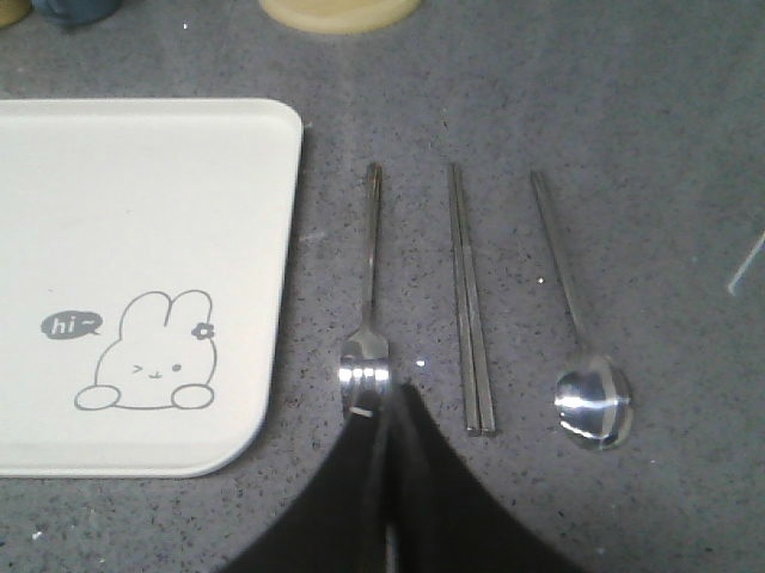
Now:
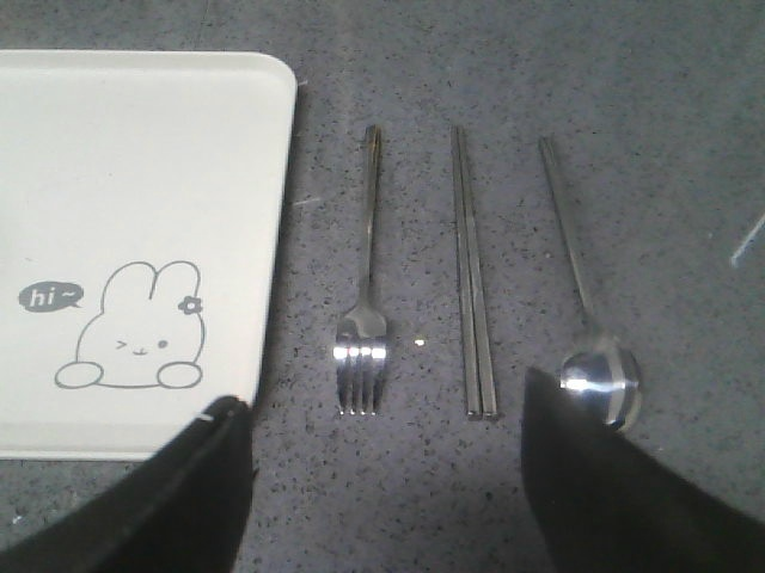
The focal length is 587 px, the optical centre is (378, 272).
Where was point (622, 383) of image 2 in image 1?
[614, 400]
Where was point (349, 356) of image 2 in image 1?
[353, 376]
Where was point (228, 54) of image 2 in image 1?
[239, 100]
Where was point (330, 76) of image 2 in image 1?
[333, 119]
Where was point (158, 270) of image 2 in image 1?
[172, 299]
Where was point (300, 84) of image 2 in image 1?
[306, 126]
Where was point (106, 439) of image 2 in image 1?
[123, 458]
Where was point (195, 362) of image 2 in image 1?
[207, 384]
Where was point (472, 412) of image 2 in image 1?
[471, 428]
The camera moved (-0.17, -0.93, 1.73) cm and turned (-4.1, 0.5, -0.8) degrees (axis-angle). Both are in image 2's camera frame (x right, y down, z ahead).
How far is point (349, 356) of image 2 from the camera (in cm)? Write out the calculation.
Match in image 1: (353, 376)
Lens distortion: small
With the camera's turn undone = (353, 376) rotated by (4.1, -0.5, 0.8) degrees = (347, 333)
Parallax in y = 333 - 356 = -23 px
Pixels from centre = 333 - 272 = 61 px
Depth = (focal length * move down - pixels from centre * move ahead) / parallax = (587 * (-0.93) - 61 * 1.73) / (-23) = (-545.91 - 105.53) / (-23) = -651.44 / (-23) = 28.3 cm
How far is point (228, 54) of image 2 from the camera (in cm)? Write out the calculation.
Match in image 1: (239, 100)
Lens distortion: small
With the camera's turn undone = (239, 100) rotated by (4.1, -0.5, 0.8) degrees = (233, 51)
Parallax in x = 233 - 228 = 5 px, too small to triangulate
Estimated depth ~ 38.6 cm
